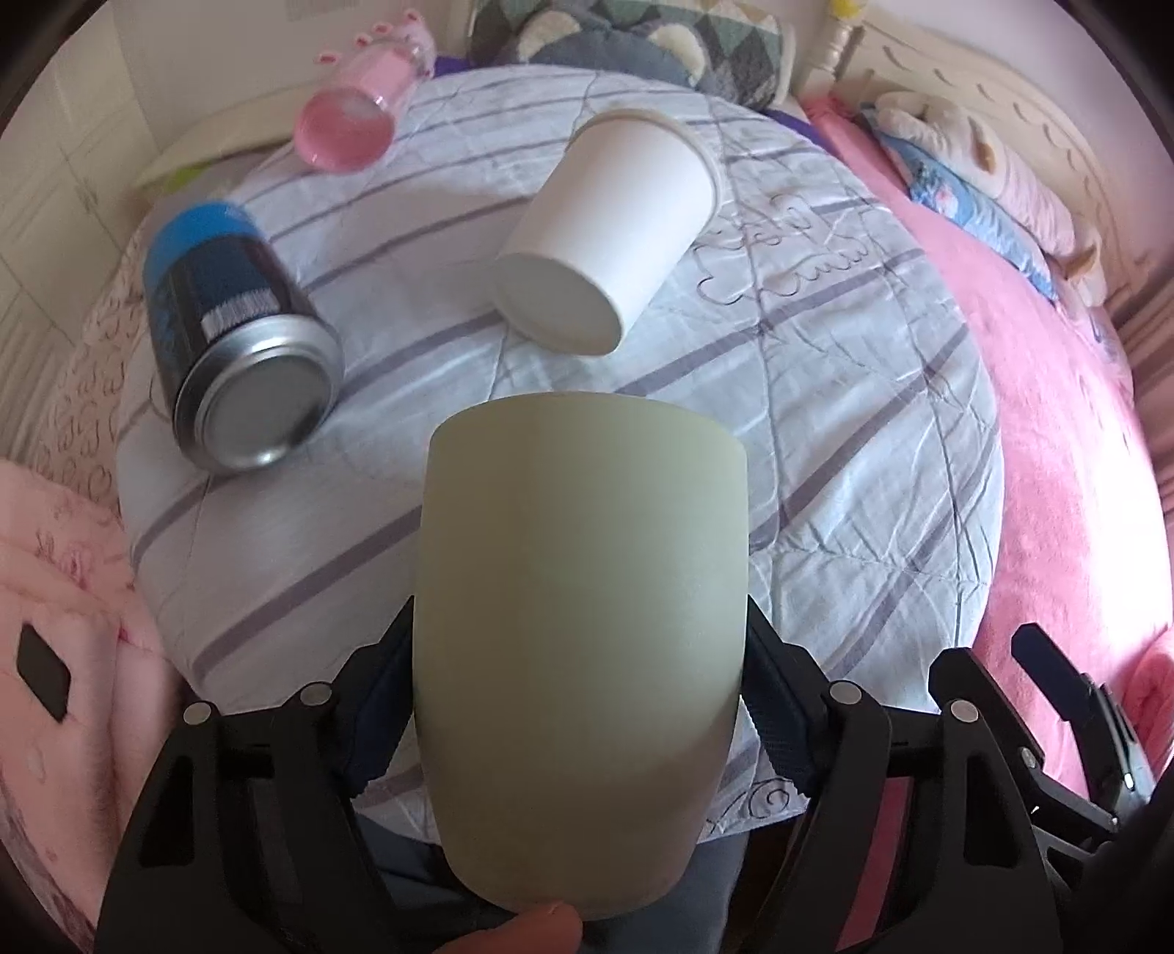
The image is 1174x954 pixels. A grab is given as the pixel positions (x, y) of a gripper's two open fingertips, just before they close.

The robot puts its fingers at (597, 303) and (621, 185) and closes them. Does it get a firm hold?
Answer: No

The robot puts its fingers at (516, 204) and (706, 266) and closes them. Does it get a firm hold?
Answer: Yes

